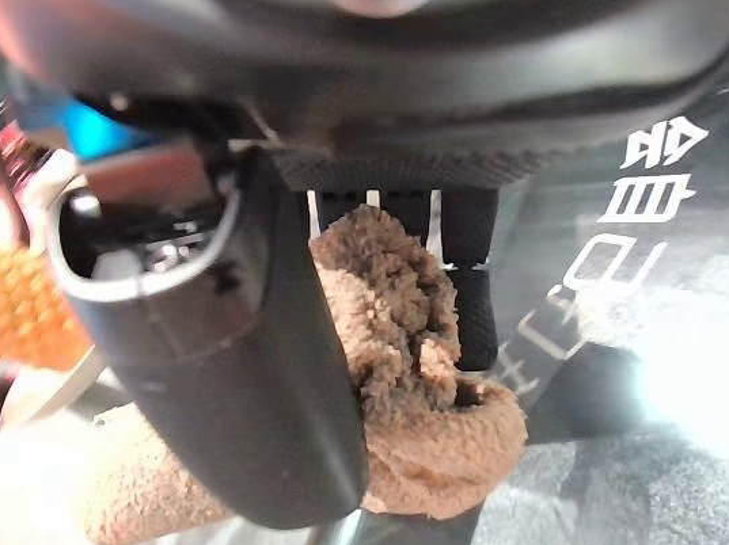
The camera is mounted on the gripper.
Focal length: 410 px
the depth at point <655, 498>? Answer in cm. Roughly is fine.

~10 cm

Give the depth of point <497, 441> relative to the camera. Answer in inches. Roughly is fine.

~3 in

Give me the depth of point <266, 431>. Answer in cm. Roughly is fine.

~6 cm

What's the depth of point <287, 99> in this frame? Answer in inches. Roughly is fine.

~2 in

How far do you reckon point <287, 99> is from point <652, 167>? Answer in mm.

~173 mm

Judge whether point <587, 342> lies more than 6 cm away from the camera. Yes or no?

Yes

